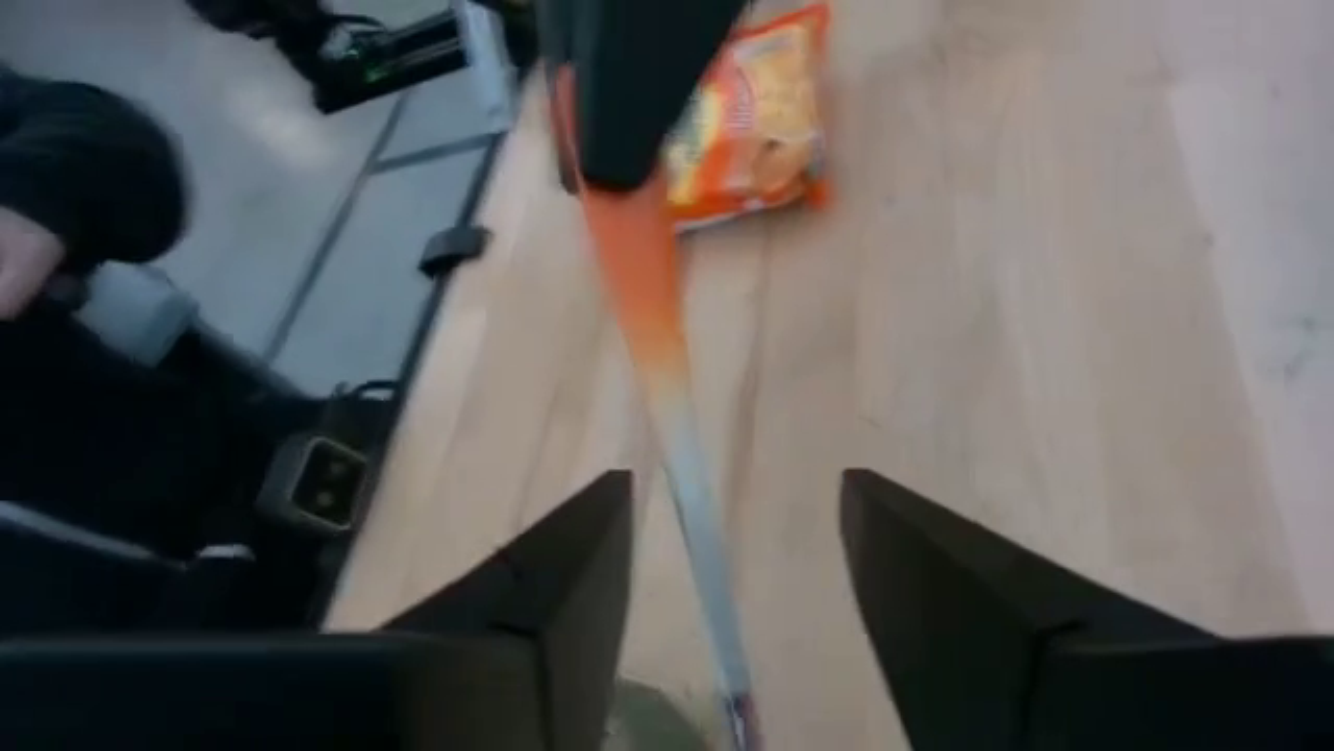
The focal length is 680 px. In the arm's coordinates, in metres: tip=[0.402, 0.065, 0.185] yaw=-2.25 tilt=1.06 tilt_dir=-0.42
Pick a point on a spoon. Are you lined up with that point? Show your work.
Spoon: pixel (657, 355)
Going straight down, the gripper lands at: (903, 703)
Gap right in the picture ≈ -0.006 m
Gap up in the picture ≈ 0.019 m
Picture right, in the arm's axes = (cos(yaw), sin(yaw)) = (cos(-2.25), sin(-2.25)) = (-0.628, -0.778)
Picture up, in the arm's axes = (-sin(yaw), cos(yaw)) = (0.778, -0.628)
Move = gap right * picture right + gap up * picture up = -0.006 * (-0.628, -0.778) + 0.019 * (0.778, -0.628) = (0.019, -0.007) m
New position = tip + move = (0.402, 0.065) + (0.019, -0.007) = (0.421, 0.058) m
Distance to move = sqrt(0.019^2 + (-0.007)^2) = 0.02025 m
Lined up (within 0.02 m)? 0.02025 >= 0.02, so no
